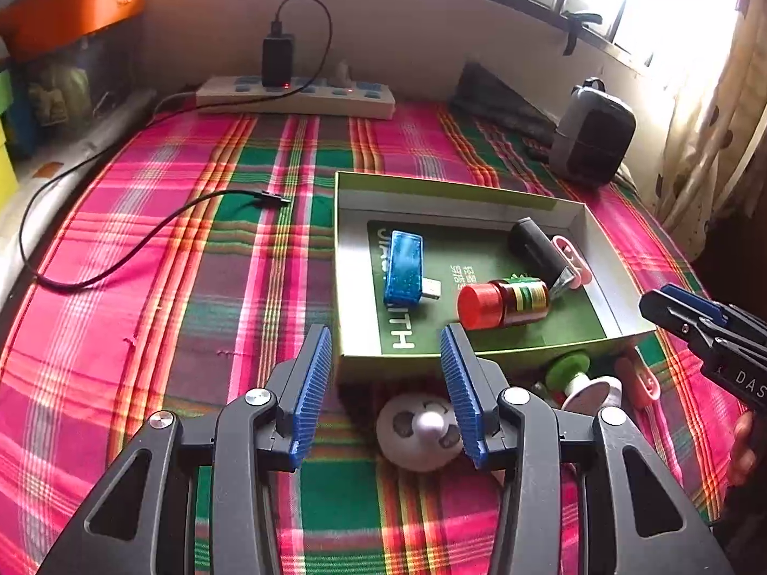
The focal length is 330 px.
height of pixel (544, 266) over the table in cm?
2.4

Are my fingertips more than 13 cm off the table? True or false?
false

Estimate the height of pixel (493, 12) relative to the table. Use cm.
17.4

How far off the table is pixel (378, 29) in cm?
10.1

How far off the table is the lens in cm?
17.3

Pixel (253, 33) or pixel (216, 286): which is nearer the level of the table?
pixel (216, 286)

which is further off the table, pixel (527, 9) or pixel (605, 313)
pixel (527, 9)

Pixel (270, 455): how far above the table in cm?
8.9

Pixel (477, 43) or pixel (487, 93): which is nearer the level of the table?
pixel (487, 93)

